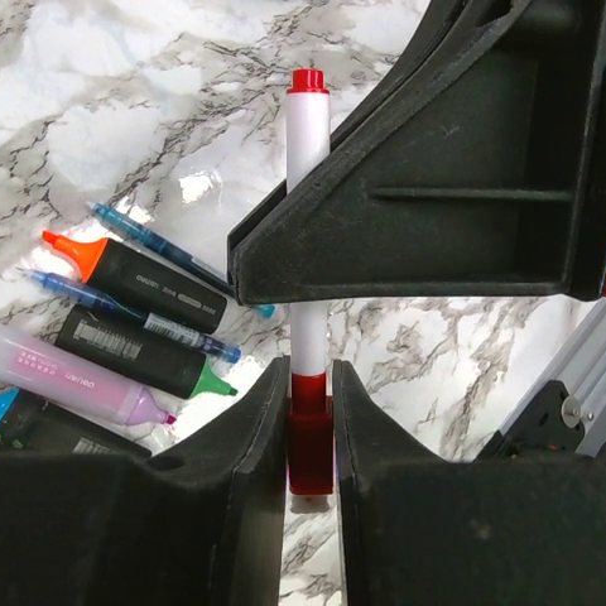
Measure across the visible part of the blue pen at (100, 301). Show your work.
True size ≈ 12.0 cm
Edges: (24, 270), (239, 358)
Size in pixels = √((239 − 24)² + (358 − 270)²) = 232 px
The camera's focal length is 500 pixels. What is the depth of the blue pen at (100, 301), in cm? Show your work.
Distance from the camera = focal length × true size / size in pixels = 500 × 12.0 / 232 = 25.9 cm
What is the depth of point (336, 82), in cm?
35.5
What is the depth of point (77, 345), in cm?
24.6
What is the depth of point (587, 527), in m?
0.031
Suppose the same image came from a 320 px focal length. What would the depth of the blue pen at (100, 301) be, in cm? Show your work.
Distance from the camera = focal length × true size / size in pixels = 320 × 12.0 / 232 = 16.6 cm
